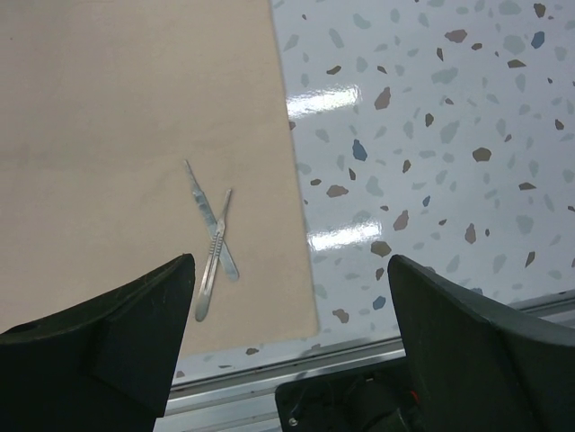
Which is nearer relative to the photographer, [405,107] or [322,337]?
[405,107]

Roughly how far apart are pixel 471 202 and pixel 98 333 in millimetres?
359

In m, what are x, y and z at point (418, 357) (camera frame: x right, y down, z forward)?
(0.041, 0.045, 0.116)

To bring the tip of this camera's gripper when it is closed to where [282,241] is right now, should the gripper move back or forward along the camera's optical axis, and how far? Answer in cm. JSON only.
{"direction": "forward", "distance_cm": 19.9}

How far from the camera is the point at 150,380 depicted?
10.4 cm

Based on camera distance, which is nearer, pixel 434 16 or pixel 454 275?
pixel 434 16

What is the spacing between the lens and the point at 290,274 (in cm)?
35.4

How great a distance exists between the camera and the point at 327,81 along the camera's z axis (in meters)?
0.329

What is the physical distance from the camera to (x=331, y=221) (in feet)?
1.148

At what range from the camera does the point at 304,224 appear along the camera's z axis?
34.7cm

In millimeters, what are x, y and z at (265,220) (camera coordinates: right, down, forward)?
(-28, -1, 344)

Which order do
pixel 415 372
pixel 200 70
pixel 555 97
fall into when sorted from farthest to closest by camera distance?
pixel 555 97 > pixel 200 70 > pixel 415 372

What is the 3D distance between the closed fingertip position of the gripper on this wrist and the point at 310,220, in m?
0.201

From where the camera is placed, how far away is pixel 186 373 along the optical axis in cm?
36.7

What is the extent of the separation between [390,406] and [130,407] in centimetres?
29.7

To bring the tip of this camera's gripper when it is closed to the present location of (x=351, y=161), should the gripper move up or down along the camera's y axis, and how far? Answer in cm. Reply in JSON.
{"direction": "up", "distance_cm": 7.6}

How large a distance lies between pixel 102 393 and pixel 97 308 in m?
0.021

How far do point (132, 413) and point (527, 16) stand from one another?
43.1cm

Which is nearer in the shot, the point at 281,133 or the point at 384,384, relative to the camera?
the point at 281,133

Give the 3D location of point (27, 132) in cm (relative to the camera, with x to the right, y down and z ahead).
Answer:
(-24.3, -8.1, 31.7)

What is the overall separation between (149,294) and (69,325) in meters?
0.029

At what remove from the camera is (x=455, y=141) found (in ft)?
1.131

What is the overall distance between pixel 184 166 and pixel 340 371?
263 millimetres

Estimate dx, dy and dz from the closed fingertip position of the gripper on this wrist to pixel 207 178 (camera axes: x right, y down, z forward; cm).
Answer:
(-8.1, -5.8, 18.5)

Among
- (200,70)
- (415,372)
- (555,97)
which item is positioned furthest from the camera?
(555,97)

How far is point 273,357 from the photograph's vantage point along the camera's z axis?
37.0 centimetres

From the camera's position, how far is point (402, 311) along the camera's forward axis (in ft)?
0.432
